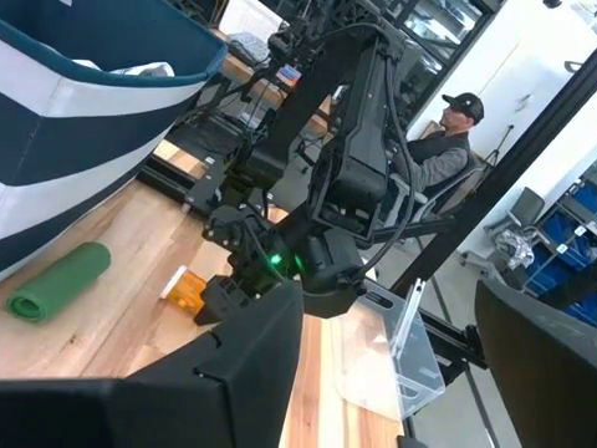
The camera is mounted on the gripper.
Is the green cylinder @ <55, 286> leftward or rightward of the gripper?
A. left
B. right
A
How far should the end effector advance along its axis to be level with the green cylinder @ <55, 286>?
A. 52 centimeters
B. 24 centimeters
B
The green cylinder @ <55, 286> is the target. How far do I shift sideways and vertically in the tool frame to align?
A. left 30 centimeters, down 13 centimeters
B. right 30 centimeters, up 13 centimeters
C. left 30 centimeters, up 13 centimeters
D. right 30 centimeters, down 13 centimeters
A
